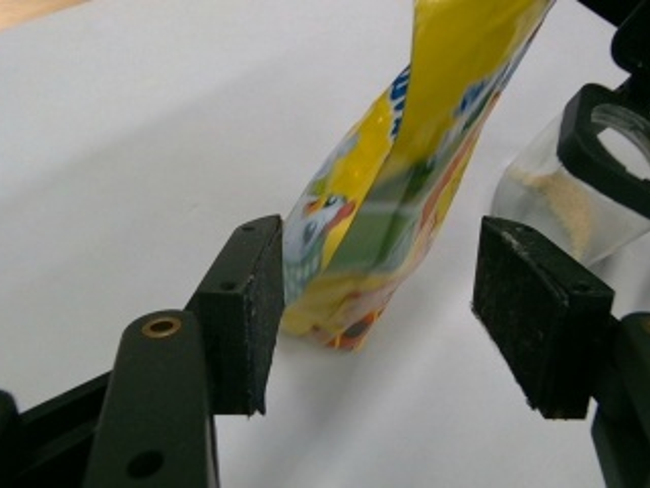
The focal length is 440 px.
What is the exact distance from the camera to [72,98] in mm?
253

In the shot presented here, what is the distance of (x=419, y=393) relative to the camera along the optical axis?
219 millimetres

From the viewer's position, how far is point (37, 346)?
0.186 metres

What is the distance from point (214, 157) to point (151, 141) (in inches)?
1.40

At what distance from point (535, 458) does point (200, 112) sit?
0.269m

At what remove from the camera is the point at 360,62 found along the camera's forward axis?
33.9 centimetres

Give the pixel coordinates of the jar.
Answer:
[608,173]

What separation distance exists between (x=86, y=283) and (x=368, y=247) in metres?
0.139

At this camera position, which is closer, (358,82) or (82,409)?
(82,409)

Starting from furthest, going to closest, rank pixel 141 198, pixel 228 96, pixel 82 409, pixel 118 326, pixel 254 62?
pixel 254 62 → pixel 228 96 → pixel 141 198 → pixel 118 326 → pixel 82 409

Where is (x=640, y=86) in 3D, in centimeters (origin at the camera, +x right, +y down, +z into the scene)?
(18.9, -9.4, 25.6)

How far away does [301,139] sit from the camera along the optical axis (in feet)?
0.929

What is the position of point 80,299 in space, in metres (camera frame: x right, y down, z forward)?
(-0.109, 0.025, 0.199)

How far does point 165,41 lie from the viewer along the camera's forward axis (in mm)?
295

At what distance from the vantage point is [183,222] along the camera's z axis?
0.232 m

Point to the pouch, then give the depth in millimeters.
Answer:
(395, 204), 129 millimeters

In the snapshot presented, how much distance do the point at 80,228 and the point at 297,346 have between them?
12.0 cm

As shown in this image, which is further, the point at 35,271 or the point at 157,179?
the point at 157,179

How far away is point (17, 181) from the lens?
0.220m
